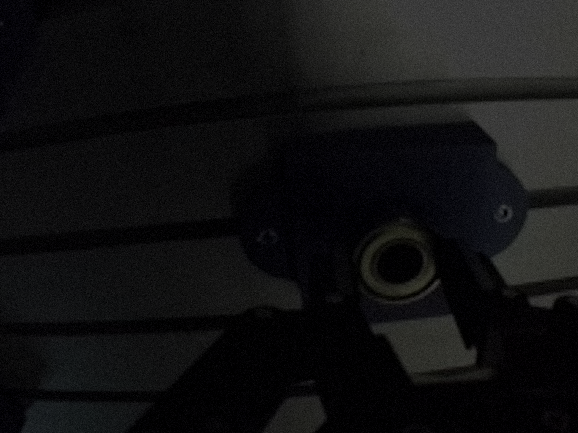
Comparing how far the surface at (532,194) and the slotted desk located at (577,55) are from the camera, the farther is the surface at (532,194).
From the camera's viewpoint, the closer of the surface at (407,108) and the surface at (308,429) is the surface at (407,108).
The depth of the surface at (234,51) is 18.1 cm.
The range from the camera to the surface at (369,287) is 18.3 cm.
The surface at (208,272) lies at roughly 22.7 cm from the camera.
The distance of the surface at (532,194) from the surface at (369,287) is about 9.3 cm.
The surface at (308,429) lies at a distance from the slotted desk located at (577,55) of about 23.3 cm.
